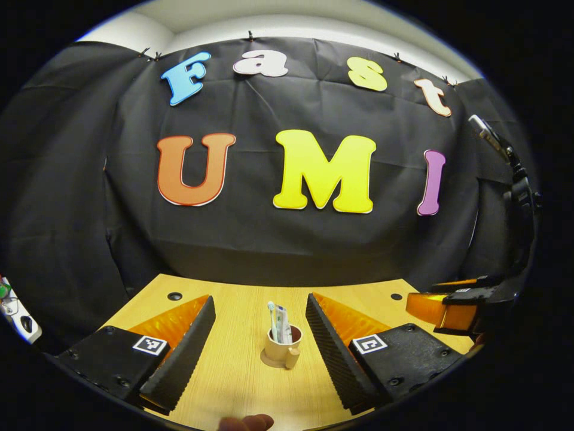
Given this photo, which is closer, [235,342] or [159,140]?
[235,342]

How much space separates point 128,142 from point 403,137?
1022 mm

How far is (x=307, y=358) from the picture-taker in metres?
0.306

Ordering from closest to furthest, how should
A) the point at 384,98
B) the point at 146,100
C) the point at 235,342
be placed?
1. the point at 235,342
2. the point at 146,100
3. the point at 384,98

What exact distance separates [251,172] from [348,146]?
33.8cm

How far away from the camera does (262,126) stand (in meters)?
0.567

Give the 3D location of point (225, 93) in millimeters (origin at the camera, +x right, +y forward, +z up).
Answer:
(-213, 542, 521)

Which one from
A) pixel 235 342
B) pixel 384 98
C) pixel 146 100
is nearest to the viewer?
pixel 235 342

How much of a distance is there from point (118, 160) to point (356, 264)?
955 mm

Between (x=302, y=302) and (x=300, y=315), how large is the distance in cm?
6.7

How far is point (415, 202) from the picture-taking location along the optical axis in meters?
0.593

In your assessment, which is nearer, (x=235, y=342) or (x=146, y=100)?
(x=235, y=342)

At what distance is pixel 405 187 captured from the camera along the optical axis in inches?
23.14

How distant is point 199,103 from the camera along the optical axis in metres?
0.535

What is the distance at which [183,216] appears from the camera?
1.816 ft

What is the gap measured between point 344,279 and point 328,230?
22.4cm

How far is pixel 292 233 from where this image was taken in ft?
1.960

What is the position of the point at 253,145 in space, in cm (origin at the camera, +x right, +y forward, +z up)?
(-10.6, 57.6, 26.3)

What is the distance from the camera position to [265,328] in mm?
400

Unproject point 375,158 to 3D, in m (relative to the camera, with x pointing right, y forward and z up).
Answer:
(0.311, 0.580, 0.222)

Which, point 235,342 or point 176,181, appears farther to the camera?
point 176,181

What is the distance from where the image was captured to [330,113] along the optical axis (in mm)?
558

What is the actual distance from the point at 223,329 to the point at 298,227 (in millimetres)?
403
